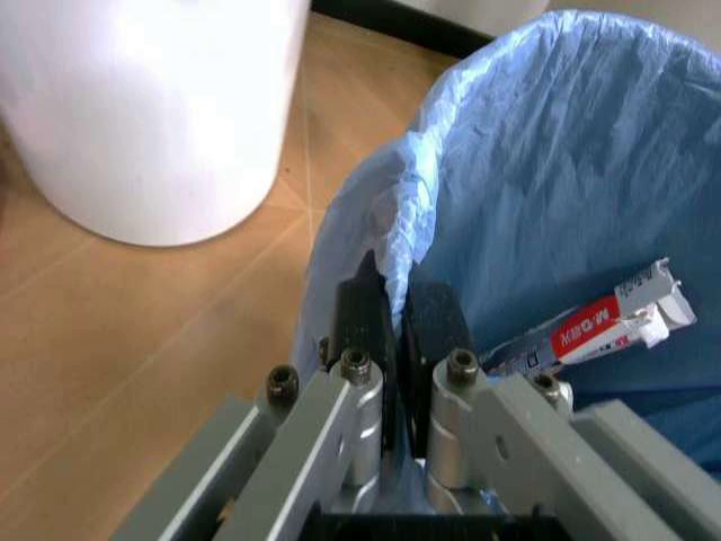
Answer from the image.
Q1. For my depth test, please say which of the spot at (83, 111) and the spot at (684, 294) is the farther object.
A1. the spot at (83, 111)

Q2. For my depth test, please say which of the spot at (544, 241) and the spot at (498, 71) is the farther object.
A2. the spot at (544, 241)

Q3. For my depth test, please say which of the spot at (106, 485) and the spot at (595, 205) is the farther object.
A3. the spot at (106, 485)

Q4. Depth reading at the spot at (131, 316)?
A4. about 41.5 cm

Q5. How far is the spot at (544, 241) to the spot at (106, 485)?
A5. about 40.6 cm

